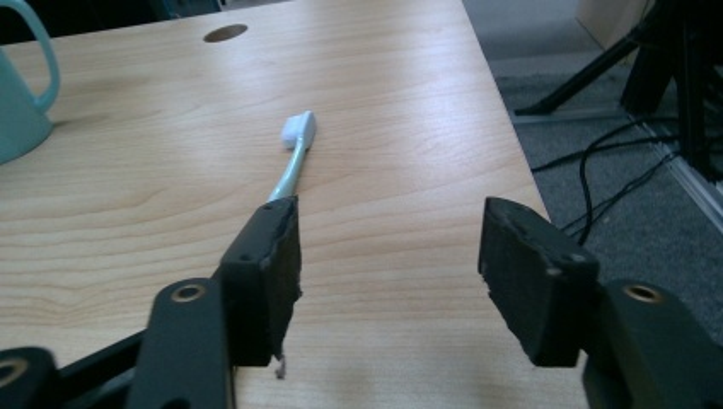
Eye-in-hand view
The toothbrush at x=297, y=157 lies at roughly 20.2 centimetres from the camera.
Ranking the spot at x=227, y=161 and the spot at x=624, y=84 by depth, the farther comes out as the spot at x=624, y=84.
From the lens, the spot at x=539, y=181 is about 106.8 centimetres away.
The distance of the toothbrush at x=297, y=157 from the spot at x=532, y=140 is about 117.8 centimetres.
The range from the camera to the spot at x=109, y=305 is 15.6 centimetres.
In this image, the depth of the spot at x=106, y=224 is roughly 19.7 centimetres.
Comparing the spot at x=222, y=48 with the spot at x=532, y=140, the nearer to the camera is the spot at x=222, y=48.
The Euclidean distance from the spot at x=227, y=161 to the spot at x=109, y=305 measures 9.9 centimetres.
